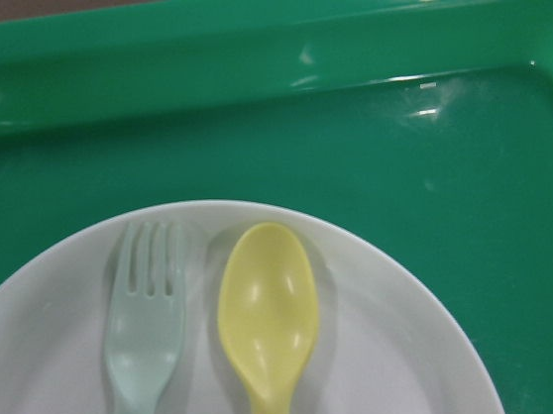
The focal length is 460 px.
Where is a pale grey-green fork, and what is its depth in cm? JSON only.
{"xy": [144, 328], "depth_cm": 15.1}
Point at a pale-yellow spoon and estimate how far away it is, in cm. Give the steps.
Pixel: (270, 317)
Opposite edges: (223, 348), (313, 348)
Apparent size = 313 − 223 = 90 px
Physical size ≈ 2.9 cm
Depth = focal length × physical size / apparent size = 460 × 2.9 / 90 = 14.8 cm
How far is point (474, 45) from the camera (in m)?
0.16
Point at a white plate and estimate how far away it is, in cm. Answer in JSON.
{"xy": [399, 376], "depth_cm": 15.6}
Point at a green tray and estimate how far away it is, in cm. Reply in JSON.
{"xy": [330, 149], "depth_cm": 17.1}
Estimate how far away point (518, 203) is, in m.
0.17
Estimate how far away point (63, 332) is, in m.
0.15
